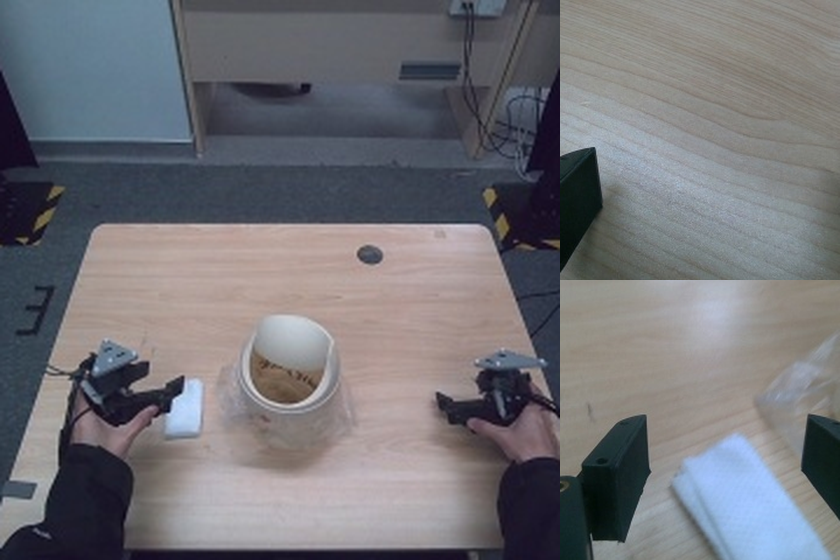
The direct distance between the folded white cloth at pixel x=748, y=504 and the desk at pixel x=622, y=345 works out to 16.6 centimetres.
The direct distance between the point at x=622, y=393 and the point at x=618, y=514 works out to 14.2 centimetres.
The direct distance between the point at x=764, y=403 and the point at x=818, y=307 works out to 18.1 centimetres.
